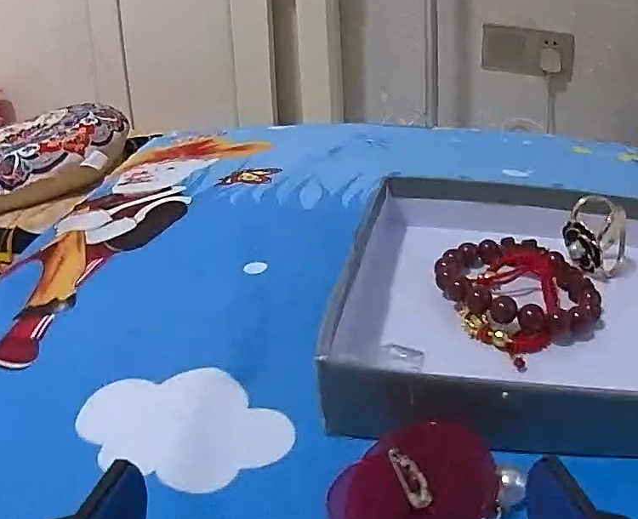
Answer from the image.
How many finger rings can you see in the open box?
There is one ring in the box.
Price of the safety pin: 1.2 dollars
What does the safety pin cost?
The safety pin costs 1.2 dollars.
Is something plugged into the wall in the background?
Yes, a white plug.
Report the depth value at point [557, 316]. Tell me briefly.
Roughly 200 millimetres from the viewpoint.
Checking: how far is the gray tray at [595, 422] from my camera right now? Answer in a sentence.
It's roughly 143 millimetres from the lens.
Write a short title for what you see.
Jewelry on a cartoon-print bedspread
